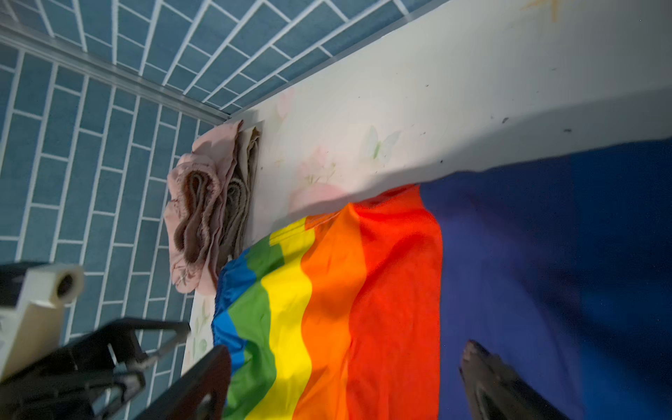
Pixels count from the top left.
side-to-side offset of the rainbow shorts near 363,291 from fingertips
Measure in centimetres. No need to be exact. right by 2
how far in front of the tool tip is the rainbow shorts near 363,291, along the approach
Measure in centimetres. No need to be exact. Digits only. 8
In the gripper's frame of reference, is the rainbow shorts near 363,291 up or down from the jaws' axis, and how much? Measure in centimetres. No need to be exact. down by 4
